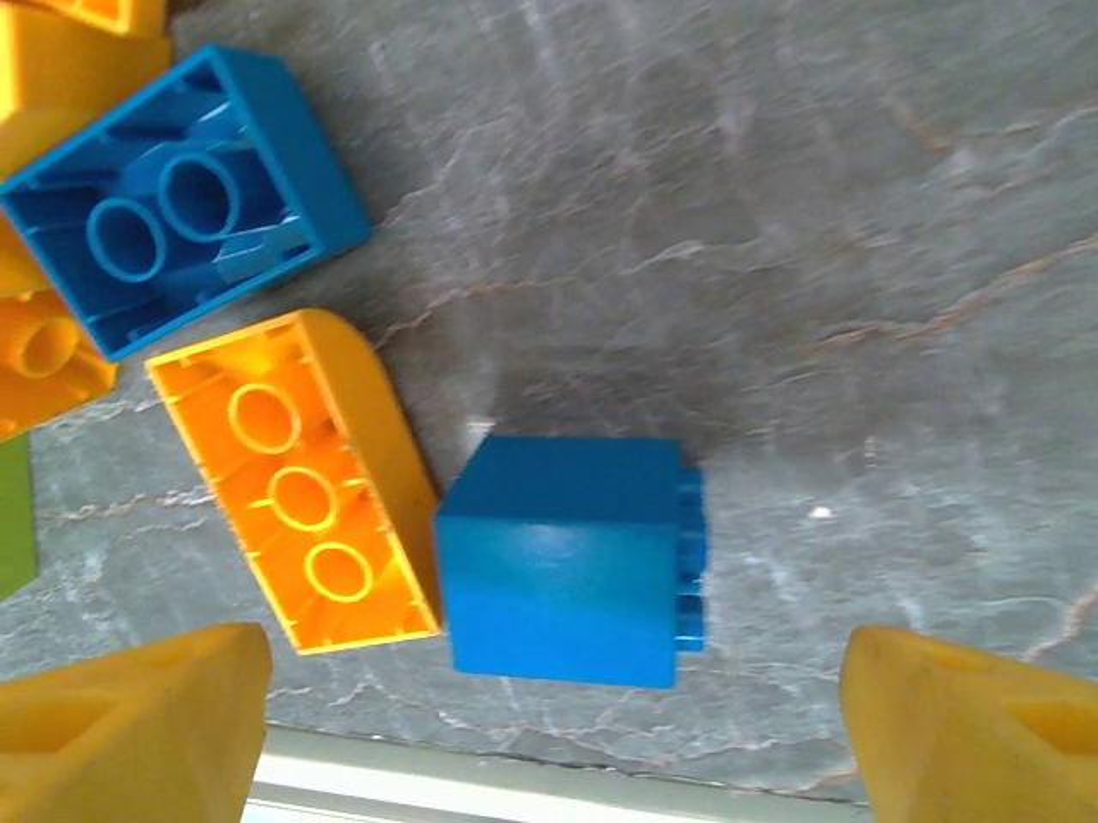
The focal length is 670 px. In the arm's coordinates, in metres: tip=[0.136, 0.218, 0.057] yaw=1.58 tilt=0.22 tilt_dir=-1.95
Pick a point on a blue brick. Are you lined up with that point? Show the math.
Blue brick: pixel (565, 558)
Spot straight below the gripper: (576, 596)
Offset right in the picture ≈ -0.002 m
Offset up in the picture ≈ 0.007 m
Picture right, in the arm's axes = (cos(yaw), sin(yaw)) = (cos(1.58), sin(1.58)) = (-0.009, 1.000)
Picture up, in the arm's axes = (-sin(yaw), cos(yaw)) = (-1.000, -0.009)
Move = offset right × picture right + offset up × picture up = -0.002 × (-0.009, 1.000) + 0.007 × (-1.000, -0.009) = (-0.007, -0.002) m
New position = tip + move = (0.136, 0.218) + (-0.007, -0.002) = (0.129, 0.216) m
Length of the move = √((-0.007)² + (-0.002)²) = 0.007 m
Lined up (within 0.02 m)? 0.007 < 0.02, so yes
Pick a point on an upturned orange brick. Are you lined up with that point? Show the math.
Upturned orange brick: pixel (301, 480)
Spot straight below the gripper: (576, 596)
Offset right in the picture ≈ -0.053 m
Offset up in the picture ≈ 0.009 m
Picture right, in the arm's axes = (cos(yaw), sin(yaw)) = (cos(1.58), sin(1.58)) = (-0.009, 1.000)
Picture up, in the arm's axes = (-sin(yaw), cos(yaw)) = (-1.000, -0.009)
Move = offset right × picture right + offset up × picture up = -0.053 × (-0.009, 1.000) + 0.009 × (-1.000, -0.009) = (-0.009, -0.053) m
New position = tip + move = (0.136, 0.218) + (-0.009, -0.053) = (0.127, 0.165) m
Length of the move = √((-0.009)² + (-0.053)²) = 0.054 m
Lined up (within 0.02 m)? 0.054 ≥ 0.02, so no
